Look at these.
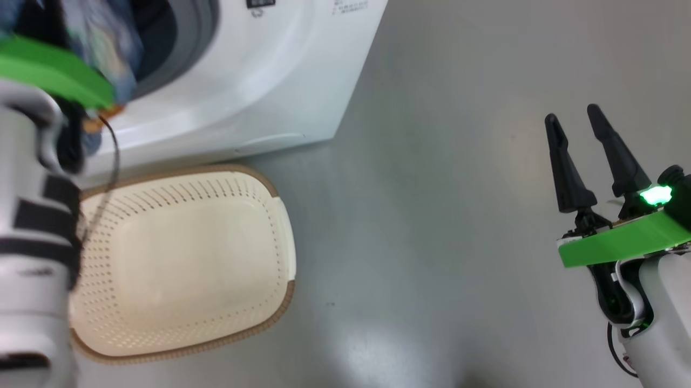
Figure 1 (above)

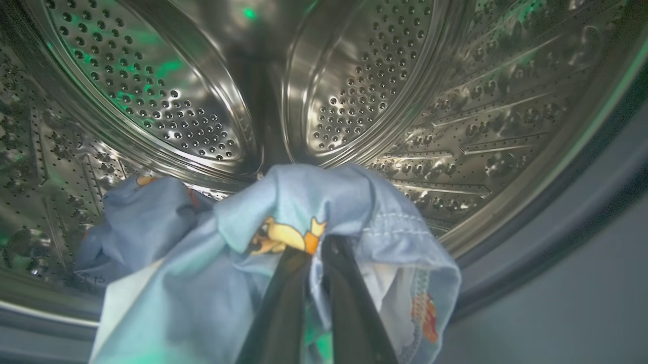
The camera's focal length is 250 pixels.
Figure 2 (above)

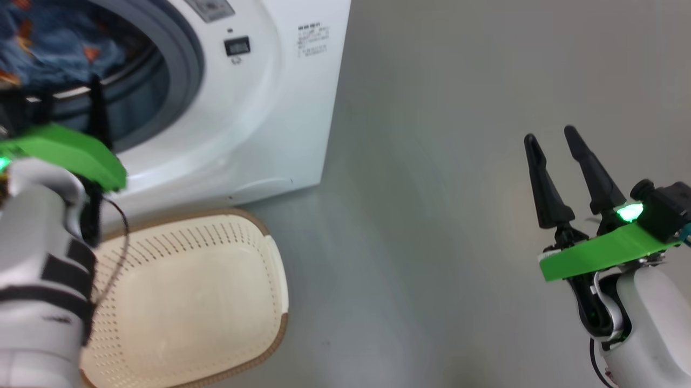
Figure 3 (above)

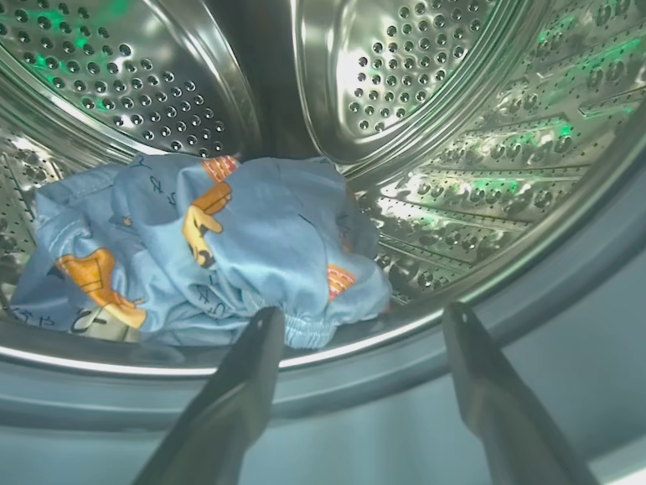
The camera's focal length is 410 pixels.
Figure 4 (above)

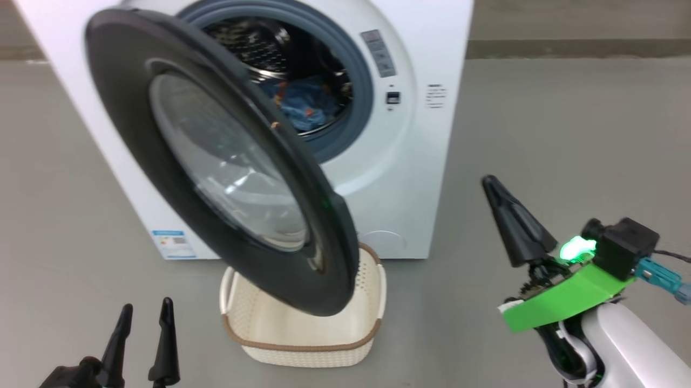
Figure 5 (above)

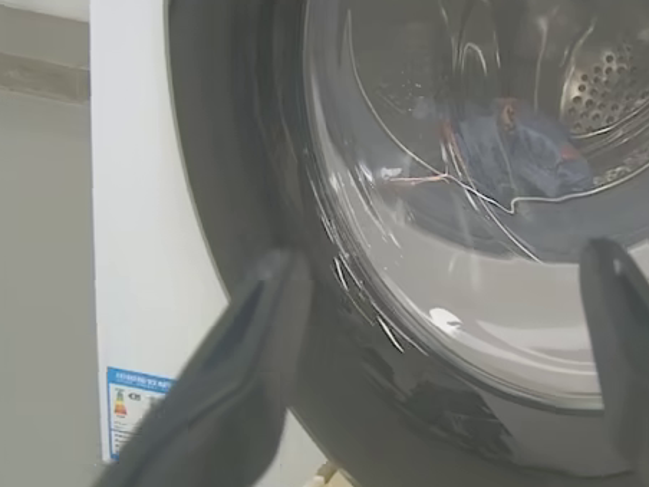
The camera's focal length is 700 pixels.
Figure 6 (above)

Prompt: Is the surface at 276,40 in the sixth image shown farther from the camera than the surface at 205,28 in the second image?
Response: Yes.

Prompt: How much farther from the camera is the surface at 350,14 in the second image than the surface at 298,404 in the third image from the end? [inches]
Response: 4.3 in.

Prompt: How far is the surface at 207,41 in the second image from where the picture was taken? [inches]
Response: Approx. 11.3 in.

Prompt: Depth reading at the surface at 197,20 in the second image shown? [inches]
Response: Approx. 10.7 in.

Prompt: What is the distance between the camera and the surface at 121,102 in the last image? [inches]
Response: Approx. 19.6 in.

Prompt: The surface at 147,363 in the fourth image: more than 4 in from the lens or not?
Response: Yes.

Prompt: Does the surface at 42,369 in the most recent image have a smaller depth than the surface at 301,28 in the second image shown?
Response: No.

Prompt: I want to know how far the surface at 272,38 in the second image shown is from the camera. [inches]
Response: Approx. 11.3 in.

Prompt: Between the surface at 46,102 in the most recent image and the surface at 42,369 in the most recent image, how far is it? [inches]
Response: Approx. 29.2 in.

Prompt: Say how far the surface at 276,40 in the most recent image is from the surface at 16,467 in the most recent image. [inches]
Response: Approx. 19.3 in.

